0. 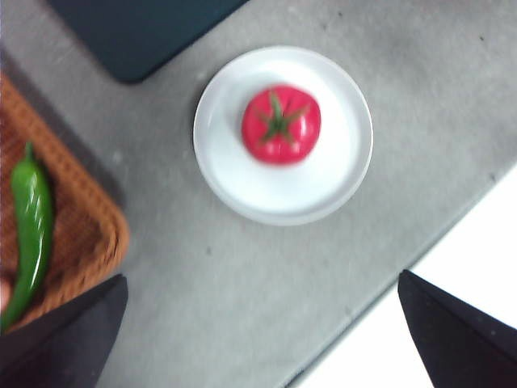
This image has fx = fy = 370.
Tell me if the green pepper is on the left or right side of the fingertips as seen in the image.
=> left
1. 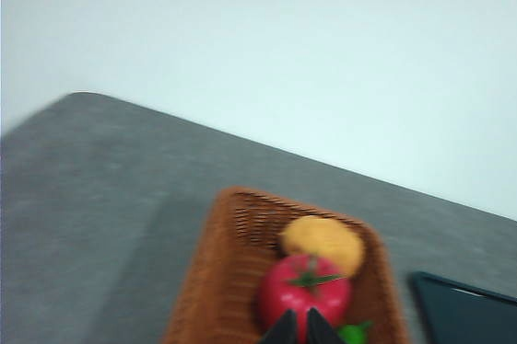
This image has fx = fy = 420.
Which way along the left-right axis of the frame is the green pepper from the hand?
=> right
